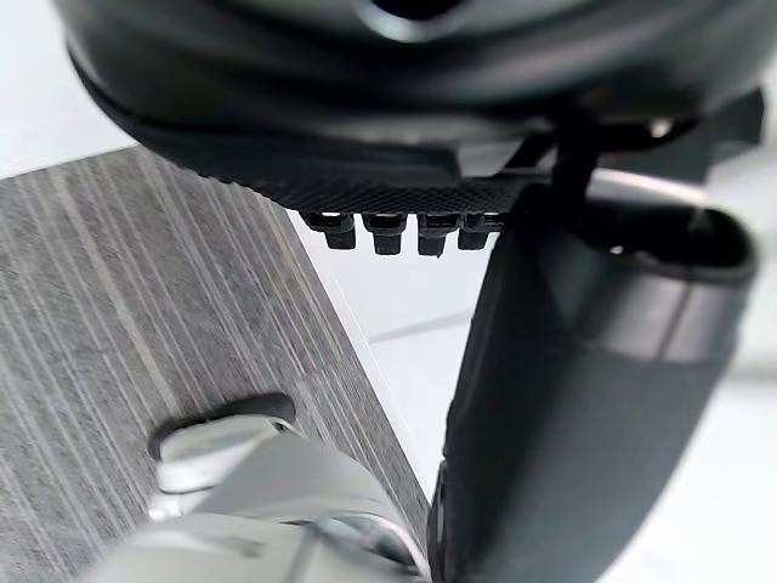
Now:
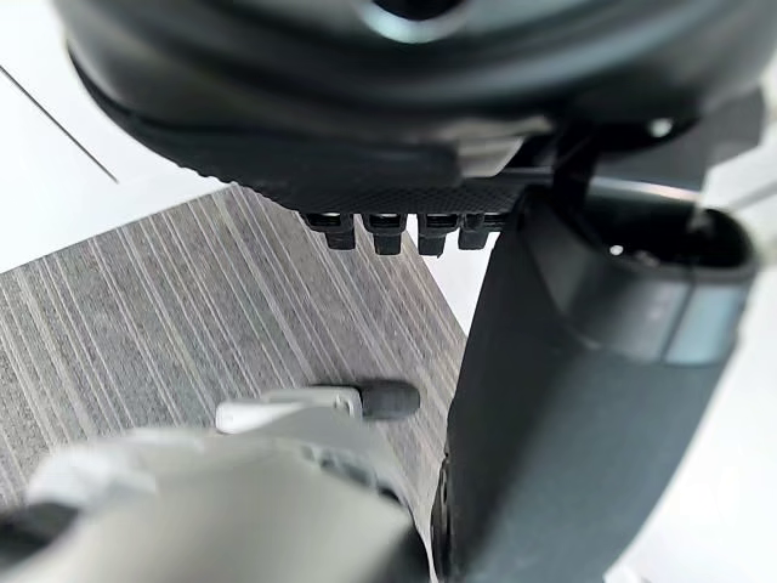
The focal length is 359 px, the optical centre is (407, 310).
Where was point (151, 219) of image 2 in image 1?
out of view
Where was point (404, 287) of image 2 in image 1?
[289, 294]
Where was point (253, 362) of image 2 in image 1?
[91, 377]
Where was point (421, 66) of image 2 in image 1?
on the gripper
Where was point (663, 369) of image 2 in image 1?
on the gripper
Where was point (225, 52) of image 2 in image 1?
on the gripper
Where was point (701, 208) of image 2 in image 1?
on the gripper
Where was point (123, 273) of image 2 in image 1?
out of view
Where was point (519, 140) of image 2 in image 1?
on the gripper
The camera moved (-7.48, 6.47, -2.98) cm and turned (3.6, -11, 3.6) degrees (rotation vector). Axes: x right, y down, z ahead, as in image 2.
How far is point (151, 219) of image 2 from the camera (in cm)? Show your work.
Match in image 1: out of view, so can't triangulate
Estimated depth ≈ 60.9 cm
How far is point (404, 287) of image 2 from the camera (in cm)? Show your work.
Match in image 1: (289, 294)
Lens distortion: small
Corrected for the turn = (289, 294) rotated by (-3.6, 11, -3.6) degrees = (362, 322)
Parallax in x = 362 - 404 = -42 px
Pixels from centre = 362 - 407 = -45 px
Depth = (focal length × move right - pixels from centre × move ahead) / parallax = (359 × (-7.48) - (-45) × (-2.98)) / (-42) = (-2685.32 - 134.1) / (-42) = -2819.42 / (-42) = 67.1 cm
